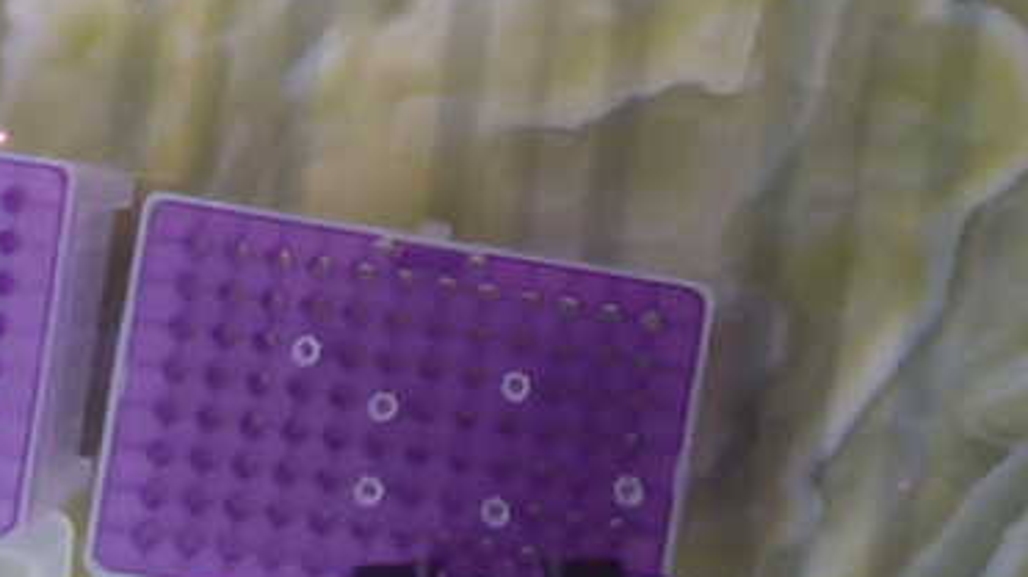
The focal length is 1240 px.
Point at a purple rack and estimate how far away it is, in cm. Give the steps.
Pixel: (404, 398)
Opposite edges: (117, 381), (679, 471)
Span in pixels = sqrt((679 - 117)^2 + (471 - 381)^2) = 569 px
Real span ≈ 11.9 cm
Distance from the camera = focal length * real span / span in pixels = 1240 * 11.9 / 569 = 25.9 cm
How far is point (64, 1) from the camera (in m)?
0.31
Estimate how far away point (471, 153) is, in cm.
30.6
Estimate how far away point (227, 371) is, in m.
0.26
